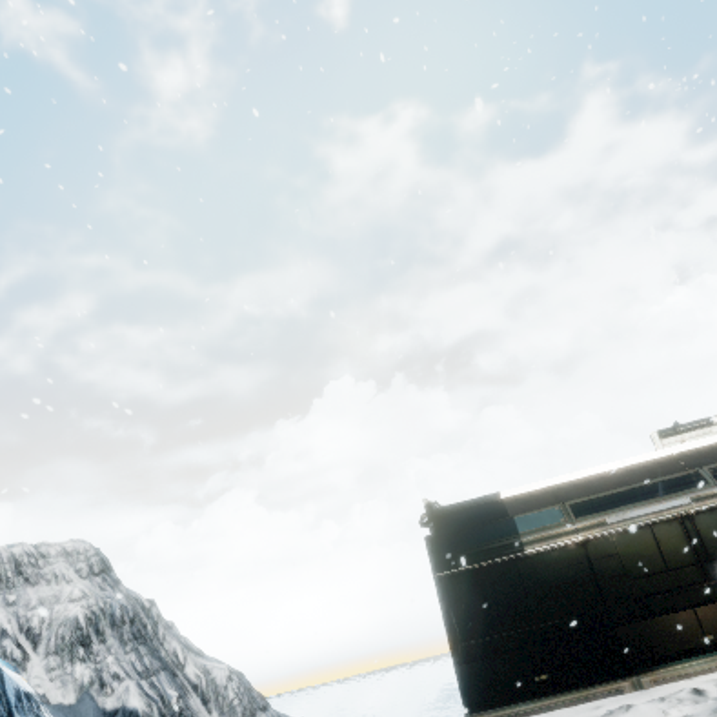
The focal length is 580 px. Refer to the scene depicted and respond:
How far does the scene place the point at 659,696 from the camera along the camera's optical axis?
11.7m

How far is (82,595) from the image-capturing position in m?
10.2

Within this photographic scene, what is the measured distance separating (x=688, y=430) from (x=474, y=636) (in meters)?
10.9

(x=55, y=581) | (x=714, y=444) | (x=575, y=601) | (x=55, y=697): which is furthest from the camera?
(x=714, y=444)

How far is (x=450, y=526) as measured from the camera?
56.4ft

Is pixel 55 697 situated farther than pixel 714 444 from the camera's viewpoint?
No

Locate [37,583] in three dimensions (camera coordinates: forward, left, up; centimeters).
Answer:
(1036, 517, -354)

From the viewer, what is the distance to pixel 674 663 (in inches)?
508

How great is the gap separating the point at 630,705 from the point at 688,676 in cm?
227

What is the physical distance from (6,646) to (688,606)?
510 inches

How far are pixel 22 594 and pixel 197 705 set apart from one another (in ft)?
10.7

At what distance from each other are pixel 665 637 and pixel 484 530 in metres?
4.45

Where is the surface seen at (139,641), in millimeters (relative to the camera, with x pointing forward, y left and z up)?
(10067, 3393, -4339)

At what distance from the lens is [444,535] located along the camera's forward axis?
1602cm

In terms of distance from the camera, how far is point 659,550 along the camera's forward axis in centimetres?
1373

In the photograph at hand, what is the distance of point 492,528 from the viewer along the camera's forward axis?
51.4ft

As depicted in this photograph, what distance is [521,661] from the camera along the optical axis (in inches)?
542

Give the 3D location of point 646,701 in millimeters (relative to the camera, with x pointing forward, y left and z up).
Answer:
(11052, -5177, -5981)

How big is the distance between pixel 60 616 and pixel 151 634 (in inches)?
61.9

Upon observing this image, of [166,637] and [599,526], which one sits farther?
[599,526]

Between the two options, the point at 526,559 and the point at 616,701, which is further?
the point at 526,559

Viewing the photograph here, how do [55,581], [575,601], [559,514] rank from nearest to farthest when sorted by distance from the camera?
[55,581] → [575,601] → [559,514]

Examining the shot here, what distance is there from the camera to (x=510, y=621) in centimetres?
1404
